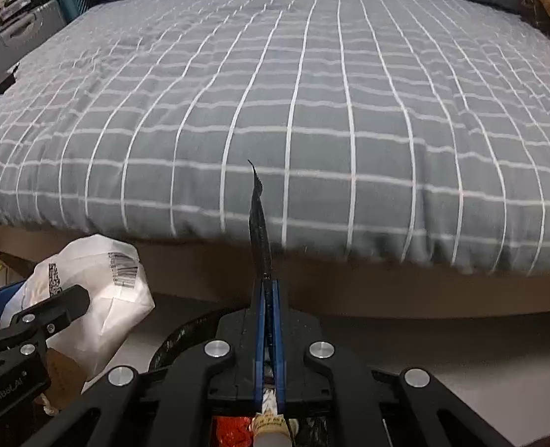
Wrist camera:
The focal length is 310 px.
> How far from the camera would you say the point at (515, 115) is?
About 25.2 centimetres.
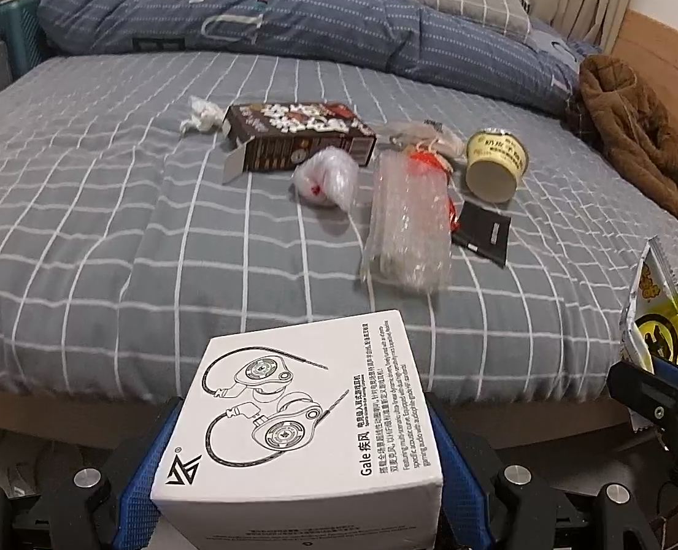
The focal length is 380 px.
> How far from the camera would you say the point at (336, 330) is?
About 12.2 centimetres.
